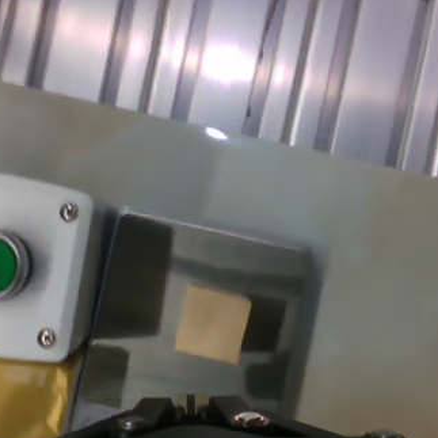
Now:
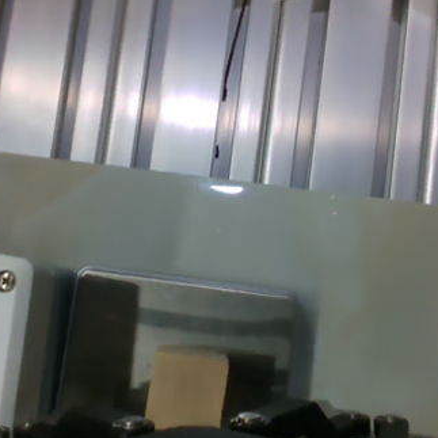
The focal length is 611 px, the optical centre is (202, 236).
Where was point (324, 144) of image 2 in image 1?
[348, 110]
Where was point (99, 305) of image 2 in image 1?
[136, 240]
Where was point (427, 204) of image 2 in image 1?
[434, 176]
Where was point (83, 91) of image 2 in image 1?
[131, 40]
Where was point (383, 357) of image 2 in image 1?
[379, 306]
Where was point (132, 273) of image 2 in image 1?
[167, 216]
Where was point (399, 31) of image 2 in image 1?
[426, 9]
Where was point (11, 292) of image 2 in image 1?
[74, 222]
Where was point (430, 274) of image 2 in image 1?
[429, 238]
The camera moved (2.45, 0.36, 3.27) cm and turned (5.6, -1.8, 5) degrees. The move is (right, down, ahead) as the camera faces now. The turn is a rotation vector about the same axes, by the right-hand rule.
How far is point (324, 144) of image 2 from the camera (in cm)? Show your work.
Same point in image 1: (348, 110)
Lens distortion: small
Without the rotation = (348, 110) rotated by (-5.6, 1.8, -5) degrees = (357, 158)
Parallax in x = 357 − 324 = 33 px
Pixels from centre = 357 − 202 = 155 px
Depth = (focal length × move right − pixels from centre × move ahead) ÷ parallax = (611 × 2.45 − 155 × 3.27) ÷ 33 = (1496.95 − 506.85) ÷ 33 = 990.1 ÷ 33 = 30.0 cm
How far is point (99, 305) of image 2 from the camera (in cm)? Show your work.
Same point in image 1: (136, 240)
Lens distortion: small
Without the rotation = (136, 240) rotated by (-5.6, 1.8, -5) degrees = (158, 305)
Parallax in x = 158 − 99 = 59 px
Pixels from centre = 158 − 202 = -44 px
Depth = (focal length × move right − pixels from centre × move ahead) ÷ parallax = (611 × 2.45 − (-44) × 3.27) ÷ 59 = (1496.95 − (-143.88)) ÷ 59 = 1640.83 ÷ 59 = 27.8 cm
